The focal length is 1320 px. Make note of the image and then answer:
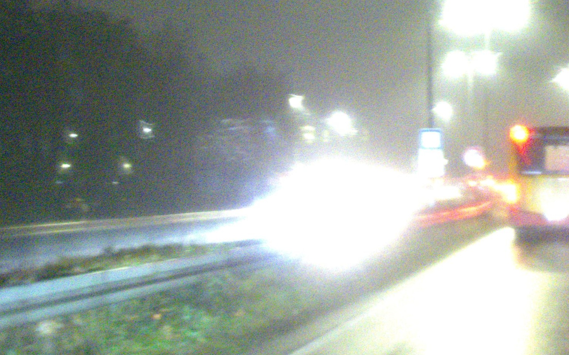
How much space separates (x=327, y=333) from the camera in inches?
506

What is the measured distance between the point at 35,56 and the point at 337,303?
8082 mm

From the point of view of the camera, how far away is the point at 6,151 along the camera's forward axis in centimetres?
863

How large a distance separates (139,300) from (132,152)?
3.19m

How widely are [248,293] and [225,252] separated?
1274 millimetres

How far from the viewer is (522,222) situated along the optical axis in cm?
3531

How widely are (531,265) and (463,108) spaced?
4.99m

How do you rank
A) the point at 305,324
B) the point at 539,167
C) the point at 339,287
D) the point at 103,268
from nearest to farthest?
the point at 103,268, the point at 305,324, the point at 339,287, the point at 539,167

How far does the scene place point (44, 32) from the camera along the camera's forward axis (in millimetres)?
8757

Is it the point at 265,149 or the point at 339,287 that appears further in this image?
the point at 265,149

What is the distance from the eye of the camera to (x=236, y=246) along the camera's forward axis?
1468cm

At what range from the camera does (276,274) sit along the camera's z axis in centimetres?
1848

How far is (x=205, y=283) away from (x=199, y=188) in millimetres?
47894

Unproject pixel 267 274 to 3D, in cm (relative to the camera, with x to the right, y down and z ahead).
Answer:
(-23, 135, 1845)

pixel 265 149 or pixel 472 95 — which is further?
pixel 265 149

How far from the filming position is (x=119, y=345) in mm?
10978

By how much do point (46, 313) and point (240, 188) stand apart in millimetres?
52693

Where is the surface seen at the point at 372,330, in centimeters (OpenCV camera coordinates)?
(90, 156, 1354)

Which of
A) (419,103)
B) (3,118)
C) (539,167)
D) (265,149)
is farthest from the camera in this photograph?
(265,149)

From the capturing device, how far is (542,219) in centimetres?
3512

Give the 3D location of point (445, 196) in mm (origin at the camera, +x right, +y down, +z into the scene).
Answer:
(4552, 545, 37297)

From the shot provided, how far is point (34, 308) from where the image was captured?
973 cm
